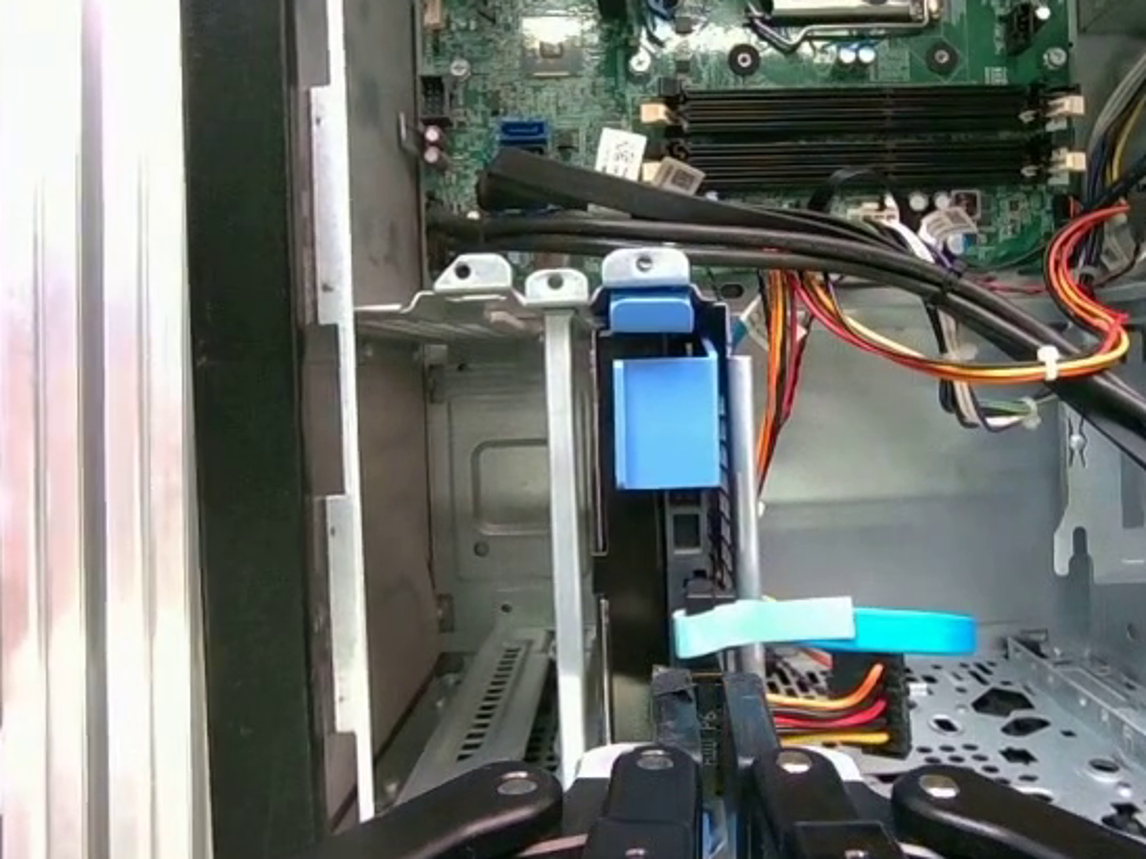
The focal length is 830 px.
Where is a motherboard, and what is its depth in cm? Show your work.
Pixel: (758, 28)
Edge pixels: (419, 65), (1069, 65)
Size in pixels = 1069 - 419 = 650 px
Real size ≈ 24.5 cm
Distance from the camera = focal length · real size / size in pixels = 830 · 24.5 / 650 = 31.3 cm
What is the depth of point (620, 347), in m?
0.169
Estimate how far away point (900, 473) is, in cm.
32.8
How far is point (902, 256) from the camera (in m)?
0.249
